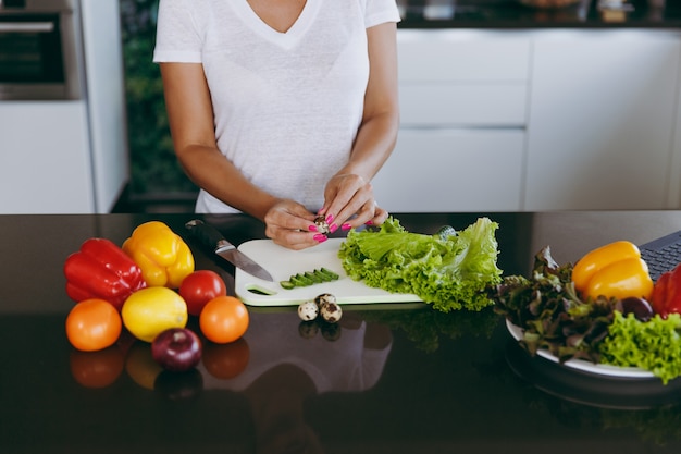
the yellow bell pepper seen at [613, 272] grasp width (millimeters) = 95
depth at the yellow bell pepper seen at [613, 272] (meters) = 1.603
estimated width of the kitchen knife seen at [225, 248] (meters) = 0.025
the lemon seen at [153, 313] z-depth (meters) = 1.613
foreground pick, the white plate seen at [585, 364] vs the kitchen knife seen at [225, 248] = white plate
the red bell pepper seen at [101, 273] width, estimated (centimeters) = 7.8
